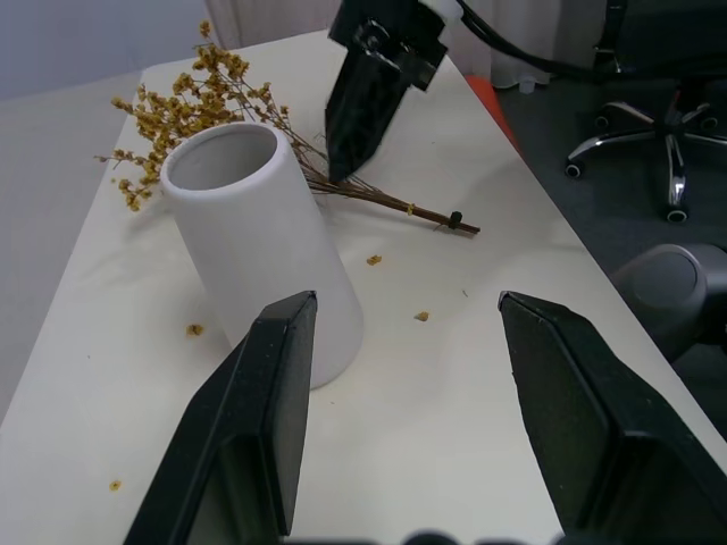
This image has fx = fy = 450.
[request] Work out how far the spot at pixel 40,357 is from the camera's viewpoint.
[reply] 0.293 m or so.
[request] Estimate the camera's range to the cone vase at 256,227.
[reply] Approximately 0.176 m.
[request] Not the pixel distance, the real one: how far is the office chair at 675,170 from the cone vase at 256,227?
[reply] I'd say 1.467 m.
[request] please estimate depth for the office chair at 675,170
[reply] About 1.271 m from the camera.
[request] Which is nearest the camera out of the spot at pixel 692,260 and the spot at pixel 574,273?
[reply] Should be the spot at pixel 574,273.
